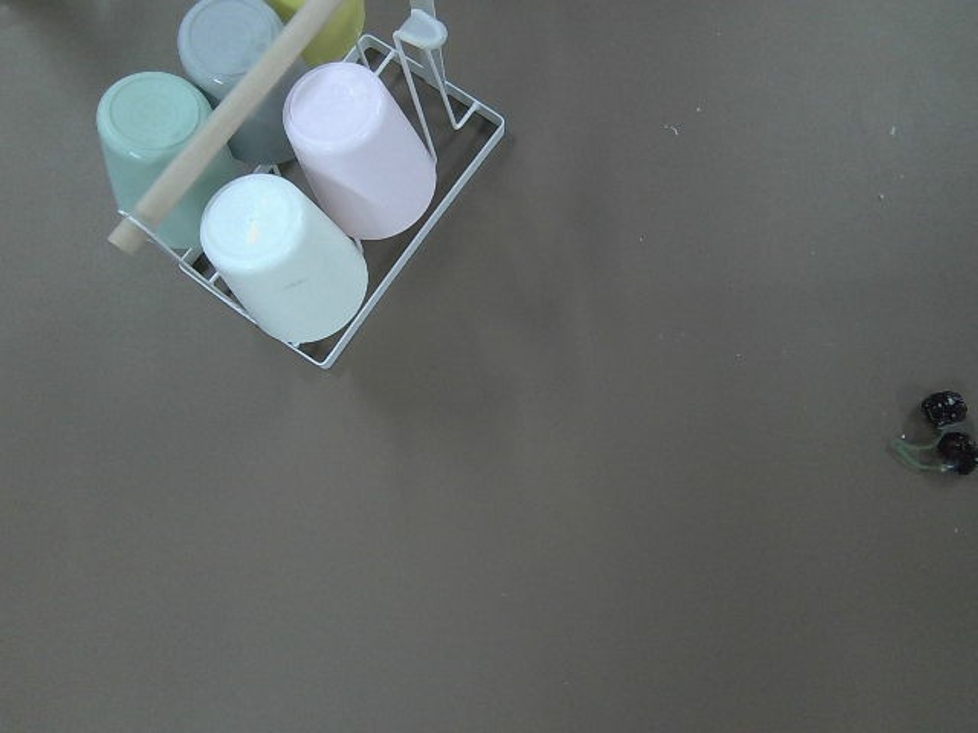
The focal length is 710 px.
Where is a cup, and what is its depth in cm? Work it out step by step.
Pixel: (369, 167)
Opposite edges: (306, 73), (407, 228)
Span in the image = √((407 - 306)² + (228 - 73)²) = 185 px
Real span ≈ 10.0 cm
Distance = focal length × real span / span in the image = 710 × 10.0 / 185 = 38.4 cm
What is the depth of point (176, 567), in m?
0.478
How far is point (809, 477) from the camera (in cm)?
48.4
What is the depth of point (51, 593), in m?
0.476
